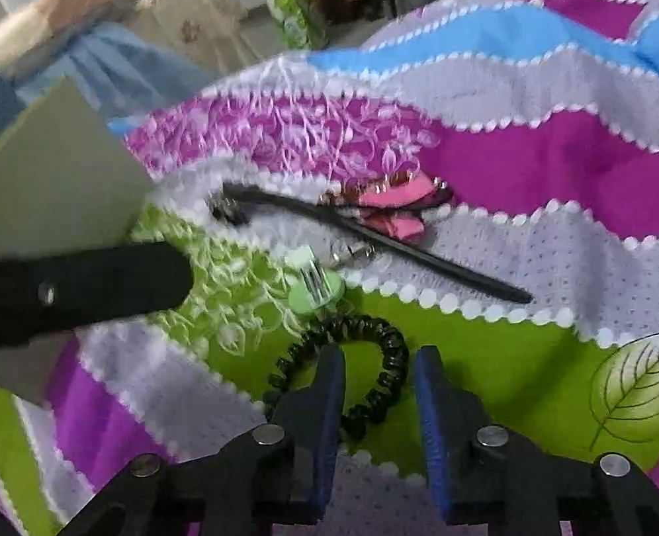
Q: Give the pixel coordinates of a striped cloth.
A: (610, 182)
